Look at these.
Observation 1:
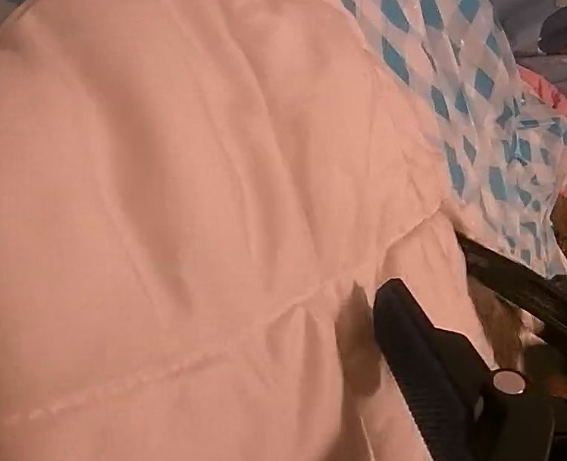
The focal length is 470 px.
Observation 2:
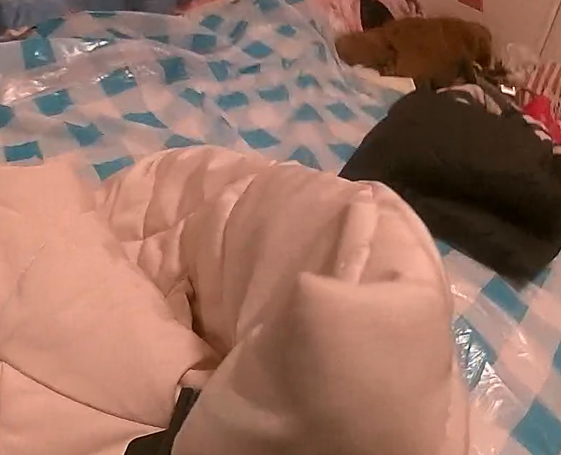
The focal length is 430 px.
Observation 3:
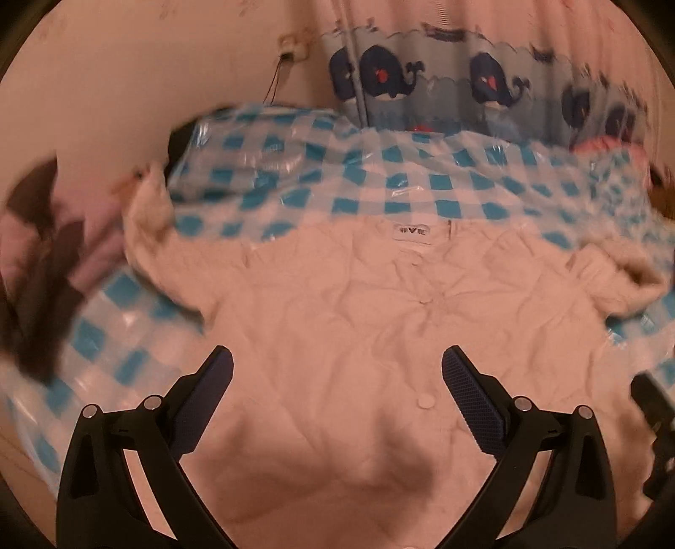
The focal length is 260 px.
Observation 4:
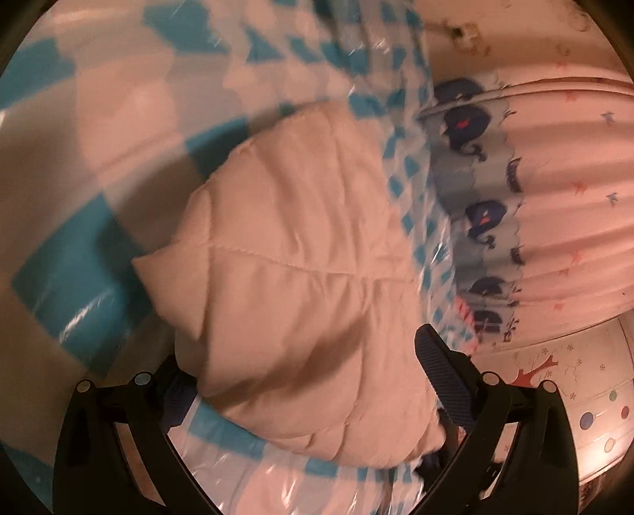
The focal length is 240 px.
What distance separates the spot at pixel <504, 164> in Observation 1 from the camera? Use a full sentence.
The range from the camera to the spot at pixel <504, 164> in Observation 1 is 31.8 inches.
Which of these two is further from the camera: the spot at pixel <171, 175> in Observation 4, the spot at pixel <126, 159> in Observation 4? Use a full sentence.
Between the spot at pixel <126, 159> in Observation 4 and the spot at pixel <171, 175> in Observation 4, the one that lies farther from the camera is the spot at pixel <171, 175> in Observation 4.
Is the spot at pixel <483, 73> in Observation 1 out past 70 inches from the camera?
No
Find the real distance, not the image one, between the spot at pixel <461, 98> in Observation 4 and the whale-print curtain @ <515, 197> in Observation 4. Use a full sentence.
The estimated distance from the whale-print curtain @ <515, 197> in Observation 4 to the spot at pixel <461, 98> in Observation 4 is 18.5 inches.
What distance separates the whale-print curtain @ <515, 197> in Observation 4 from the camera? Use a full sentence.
The camera sees the whale-print curtain @ <515, 197> in Observation 4 at a depth of 29.7 inches.
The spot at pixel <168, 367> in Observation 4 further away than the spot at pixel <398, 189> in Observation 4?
No
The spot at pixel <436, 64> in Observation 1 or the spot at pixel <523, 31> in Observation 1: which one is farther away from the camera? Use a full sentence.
Between the spot at pixel <436, 64> in Observation 1 and the spot at pixel <523, 31> in Observation 1, the more distant from the lens is the spot at pixel <523, 31> in Observation 1.
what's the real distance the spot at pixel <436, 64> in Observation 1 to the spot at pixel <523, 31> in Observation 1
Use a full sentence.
The spot at pixel <436, 64> in Observation 1 and the spot at pixel <523, 31> in Observation 1 sit about 23.8 inches from each other.
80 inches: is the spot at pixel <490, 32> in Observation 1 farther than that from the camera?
No
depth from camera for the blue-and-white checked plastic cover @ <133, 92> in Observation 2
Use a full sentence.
The z-distance from the camera to the blue-and-white checked plastic cover @ <133, 92> in Observation 2 is 26.4 inches.
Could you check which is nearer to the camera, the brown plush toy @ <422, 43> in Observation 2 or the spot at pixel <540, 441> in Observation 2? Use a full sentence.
When the brown plush toy @ <422, 43> in Observation 2 and the spot at pixel <540, 441> in Observation 2 are compared by distance to the camera, the closer is the spot at pixel <540, 441> in Observation 2.
